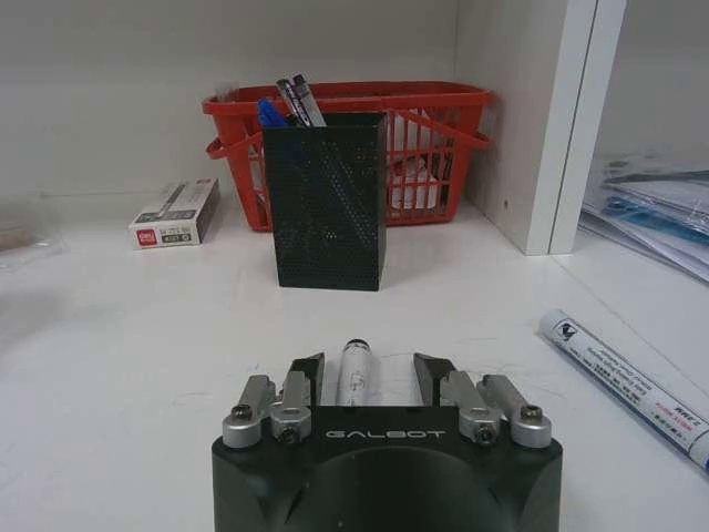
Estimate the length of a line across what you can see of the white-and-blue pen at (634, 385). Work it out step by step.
Actual size ≈ 1.6 cm
Edge pixels: (621, 401), (644, 373)
Apparent size = √((644 − 621)² + (401 − 373)²) = 36 px
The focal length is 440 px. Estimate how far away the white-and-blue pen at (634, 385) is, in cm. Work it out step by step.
Depth = focal length × actual size ÷ apparent size = 440 × 1.6 ÷ 36 = 19.6 cm
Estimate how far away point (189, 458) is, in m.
0.18
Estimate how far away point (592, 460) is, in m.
0.17
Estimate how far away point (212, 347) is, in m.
0.25
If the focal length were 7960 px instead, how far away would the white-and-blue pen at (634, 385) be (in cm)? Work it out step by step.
Depth = focal length × actual size ÷ apparent size = 7960 × 1.6 ÷ 36 = 353.8 cm
